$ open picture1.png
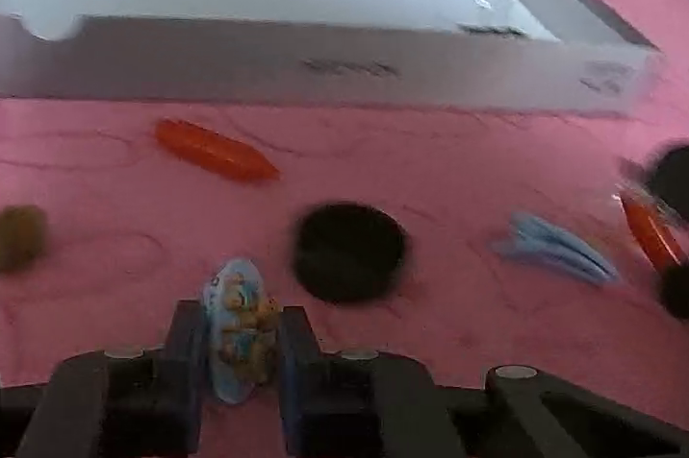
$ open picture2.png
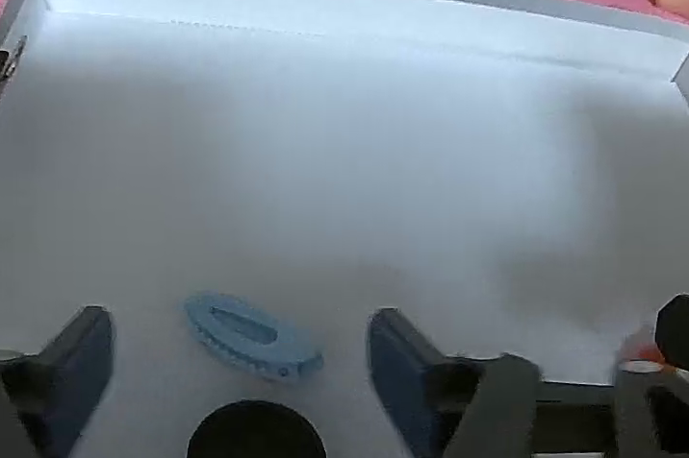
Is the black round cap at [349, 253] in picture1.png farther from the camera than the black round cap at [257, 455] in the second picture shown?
Yes.
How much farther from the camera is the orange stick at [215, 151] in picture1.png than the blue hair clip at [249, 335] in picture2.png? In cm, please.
4.7 centimeters.
